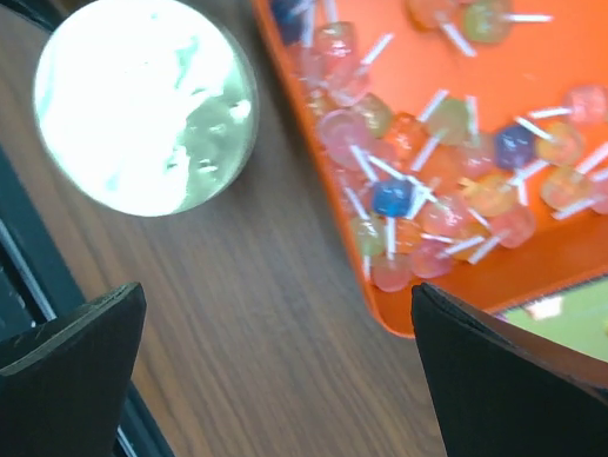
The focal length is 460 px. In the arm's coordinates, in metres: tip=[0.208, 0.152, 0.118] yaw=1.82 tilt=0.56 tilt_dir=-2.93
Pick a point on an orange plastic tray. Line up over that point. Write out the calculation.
Orange plastic tray: at (593, 42)
Where the gripper would land: (273, 205)
Offset right in the image ≈ 0.159 m
Offset up in the image ≈ 0.083 m
Image right, in the arm's axes = (cos(yaw), sin(yaw)) = (cos(1.82), sin(1.82)) = (-0.247, 0.969)
Image up, in the arm's axes = (-sin(yaw), cos(yaw)) = (-0.969, -0.247)
Move = offset right × image right + offset up × image up = 0.159 × (-0.247, 0.969) + 0.083 × (-0.969, -0.247) = (-0.120, 0.134) m
Goal = tip + move = (0.208, 0.152) + (-0.120, 0.134) = (0.088, 0.286) m
Length of the move = √((-0.120)² + 0.134²) = 0.180 m
Lined up already (within 0.02 m)? 0.180 ≥ 0.02, so no
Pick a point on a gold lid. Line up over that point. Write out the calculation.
Gold lid: at (146, 92)
Where the gripper would land: (273, 205)
Offset right in the image ≈ -0.048 m
Offset up in the image ≈ 0.061 m
Image right, in the arm's axes = (cos(yaw), sin(yaw)) = (cos(1.82), sin(1.82)) = (-0.247, 0.969)
Image up, in the arm's axes = (-sin(yaw), cos(yaw)) = (-0.969, -0.247)
Move = offset right × image right + offset up × image up = -0.048 × (-0.247, 0.969) + 0.061 × (-0.969, -0.247) = (-0.047, -0.062) m
Goal = tip + move = (0.208, 0.152) + (-0.047, -0.062) = (0.161, 0.090) m
Length of the move = √((-0.047)² + (-0.062)²) = 0.078 m
Lined up already (within 0.02 m)? 0.078 ≥ 0.02, so no
